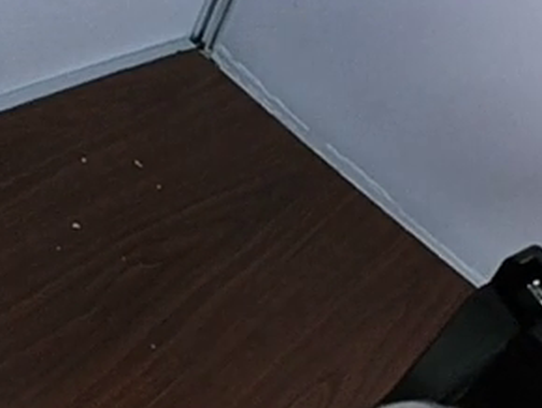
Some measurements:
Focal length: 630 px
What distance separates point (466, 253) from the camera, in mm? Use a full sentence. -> Seen from the camera, point (466, 253) lies at a depth of 775 mm.
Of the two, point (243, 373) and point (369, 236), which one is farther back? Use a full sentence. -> Comparing point (369, 236) and point (243, 373), the more distant object is point (369, 236).
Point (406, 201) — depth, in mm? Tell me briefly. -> Point (406, 201) lies at roughly 804 mm from the camera.
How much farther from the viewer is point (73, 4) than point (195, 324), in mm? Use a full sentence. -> Taking point (195, 324) as the reference, point (73, 4) is farther away by 94 mm.
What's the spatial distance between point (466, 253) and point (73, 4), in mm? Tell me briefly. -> The distance separating point (466, 253) and point (73, 4) is roughly 559 mm.
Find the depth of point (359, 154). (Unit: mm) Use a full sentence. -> As far as I can tell, point (359, 154) is 818 mm from the camera.
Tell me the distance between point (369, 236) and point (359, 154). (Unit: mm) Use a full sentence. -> Measured point to point, point (369, 236) and point (359, 154) are 142 mm apart.
